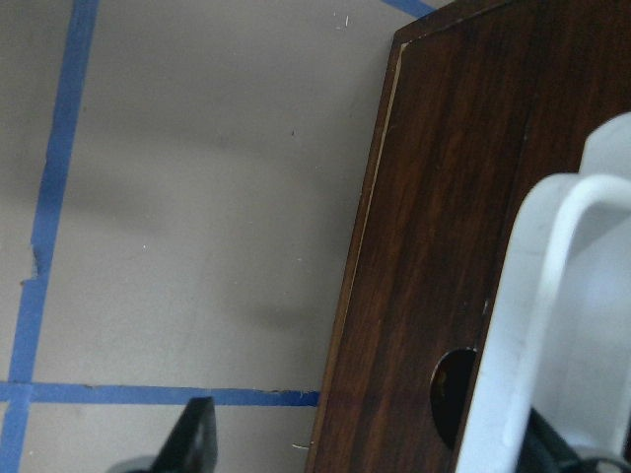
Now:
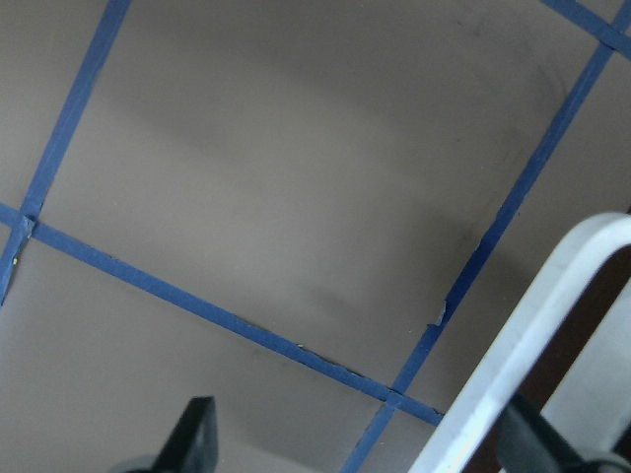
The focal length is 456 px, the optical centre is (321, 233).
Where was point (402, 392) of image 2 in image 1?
[28, 380]
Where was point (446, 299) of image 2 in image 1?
[32, 242]
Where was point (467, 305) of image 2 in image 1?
[68, 242]
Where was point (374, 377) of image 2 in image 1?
out of view
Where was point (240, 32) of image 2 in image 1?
out of view
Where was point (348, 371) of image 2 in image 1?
out of view
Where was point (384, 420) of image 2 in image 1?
[18, 424]
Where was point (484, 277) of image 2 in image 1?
[74, 200]
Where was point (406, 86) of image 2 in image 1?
out of view
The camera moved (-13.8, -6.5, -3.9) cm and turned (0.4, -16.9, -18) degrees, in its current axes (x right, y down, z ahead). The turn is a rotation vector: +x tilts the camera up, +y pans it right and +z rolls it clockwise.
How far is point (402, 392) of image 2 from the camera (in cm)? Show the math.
Same point in image 1: (28, 380)
Lens distortion: small
With the camera's turn undone = (28, 380) rotated by (-0.4, 16.9, 18) degrees = (164, 298)
Shift in x = 164 - 402 = -238 px
Pixels from centre = 164 - 321 = -157 px
Depth = (focal length * move right - pixels from centre * move ahead) / shift = (456 * (-13.8) - (-157) * (-3.9)) / (-238) = (-6292.8 - 612.3) / (-238) = -6905.1 / (-238) = 29.0 cm
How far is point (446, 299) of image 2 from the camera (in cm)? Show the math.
Same point in image 1: (32, 242)
Lens distortion: small
With the camera's turn undone = (32, 242) rotated by (-0.4, 16.9, 18) degrees = (202, 185)
Shift in x = 202 - 446 = -244 px
Pixels from centre = 202 - 321 = -119 px
Depth = (focal length * move right - pixels from centre * move ahead) / shift = (456 * (-13.8) - (-119) * (-3.9)) / (-244) = (-6292.8 - 464.1) / (-244) = -6756.9 / (-244) = 27.7 cm
